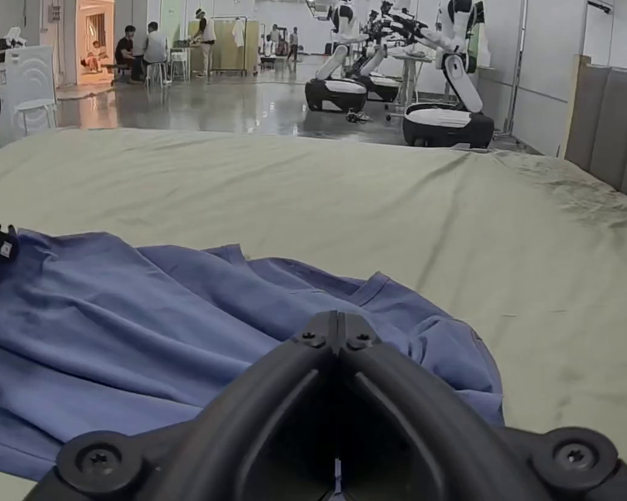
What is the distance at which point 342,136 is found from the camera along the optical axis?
9.783 feet

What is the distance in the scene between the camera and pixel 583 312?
14.33 inches

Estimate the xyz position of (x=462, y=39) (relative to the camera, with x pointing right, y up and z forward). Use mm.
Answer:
(1080, 1476, 1996)

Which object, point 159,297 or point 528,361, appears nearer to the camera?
point 528,361

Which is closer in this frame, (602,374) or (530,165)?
(602,374)

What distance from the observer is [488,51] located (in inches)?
125.16

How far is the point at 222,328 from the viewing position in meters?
0.35

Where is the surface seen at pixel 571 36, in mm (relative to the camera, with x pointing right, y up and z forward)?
(1994, 1520, 1780)

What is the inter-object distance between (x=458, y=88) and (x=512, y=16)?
4.714ft

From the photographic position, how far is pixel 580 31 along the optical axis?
5.433 feet

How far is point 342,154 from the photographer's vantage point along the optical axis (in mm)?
895

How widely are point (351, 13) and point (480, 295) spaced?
384.4 centimetres

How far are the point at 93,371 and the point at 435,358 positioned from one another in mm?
303

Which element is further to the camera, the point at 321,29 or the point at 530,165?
the point at 321,29

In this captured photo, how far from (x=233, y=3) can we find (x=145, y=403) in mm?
8736

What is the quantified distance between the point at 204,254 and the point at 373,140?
2.70 m

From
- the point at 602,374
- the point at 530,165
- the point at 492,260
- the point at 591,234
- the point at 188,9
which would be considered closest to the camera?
the point at 602,374

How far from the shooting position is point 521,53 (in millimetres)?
2580

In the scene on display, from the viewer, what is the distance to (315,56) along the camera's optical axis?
680.9 cm

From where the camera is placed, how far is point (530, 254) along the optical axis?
19.14 inches

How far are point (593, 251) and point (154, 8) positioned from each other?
7.81 meters

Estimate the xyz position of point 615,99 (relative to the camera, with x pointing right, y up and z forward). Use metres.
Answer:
(0.873, 0.379, 0.668)

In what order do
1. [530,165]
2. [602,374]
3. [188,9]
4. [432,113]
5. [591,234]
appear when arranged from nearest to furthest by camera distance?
1. [602,374]
2. [591,234]
3. [530,165]
4. [432,113]
5. [188,9]
